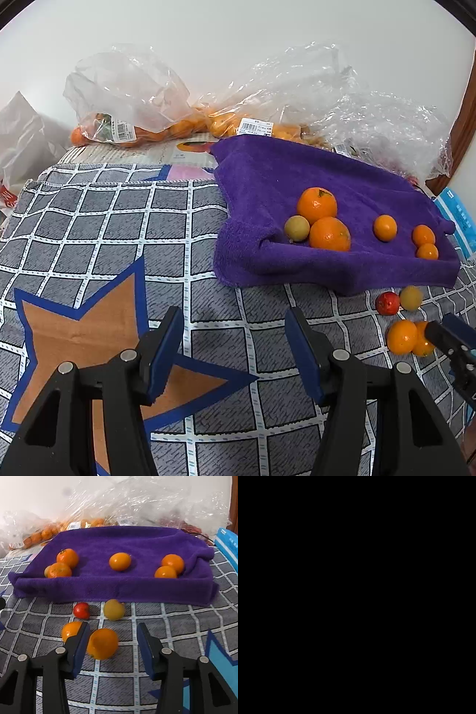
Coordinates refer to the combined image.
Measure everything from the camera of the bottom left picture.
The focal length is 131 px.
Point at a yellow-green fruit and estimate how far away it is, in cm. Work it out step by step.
Position in the image: (114, 610)
Opposite edges: (103, 610), (125, 610)
Size in the image = 125 - 103 = 22 px
Physical size ≈ 2.8 cm
Distance = focal length * physical size / size in the image = 131 * 2.8 / 22 = 16.7 cm
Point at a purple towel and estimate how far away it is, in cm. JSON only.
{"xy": [111, 588], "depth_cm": 17.4}
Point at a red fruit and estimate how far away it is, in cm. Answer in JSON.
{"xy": [82, 610], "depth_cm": 16.3}
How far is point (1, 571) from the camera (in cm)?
29.5
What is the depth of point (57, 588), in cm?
18.1
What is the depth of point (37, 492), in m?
0.337
